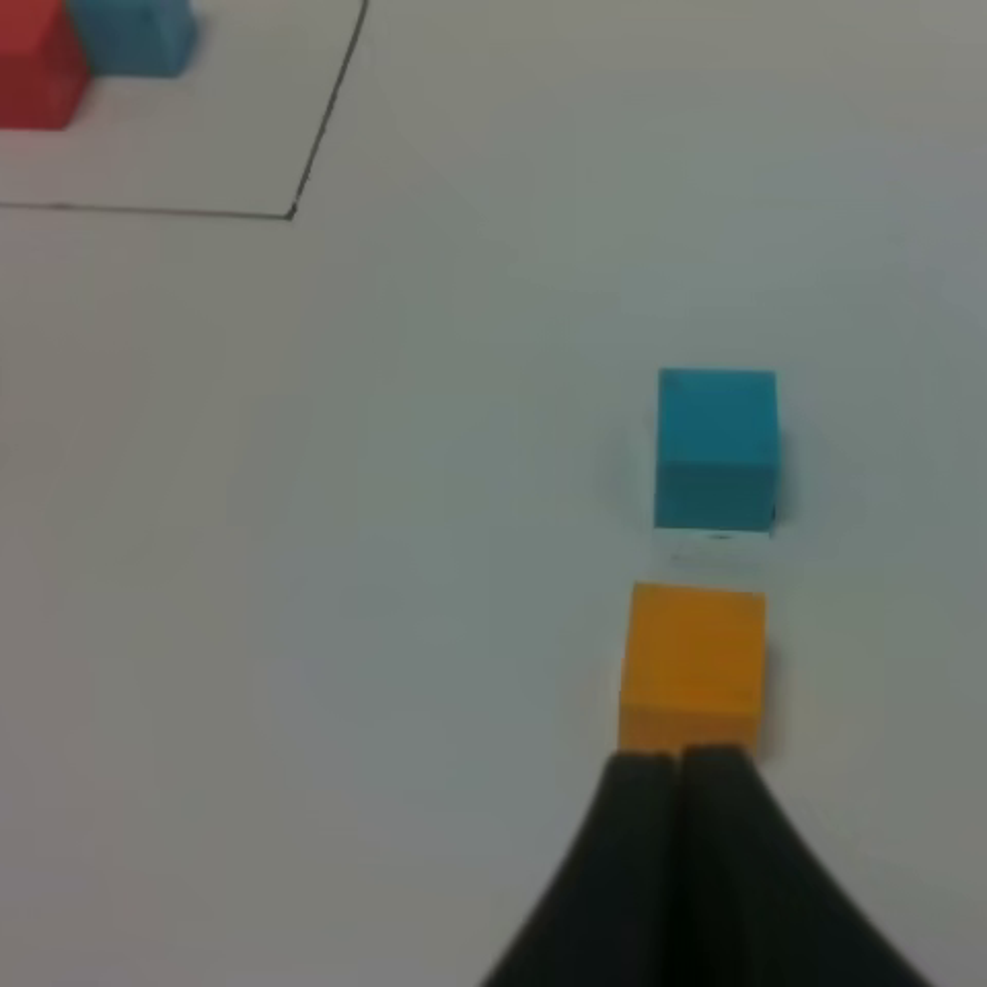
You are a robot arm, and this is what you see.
(1) Does the blue cube at (718, 432) have a width larger than 1.8 cm?
Solution: Yes
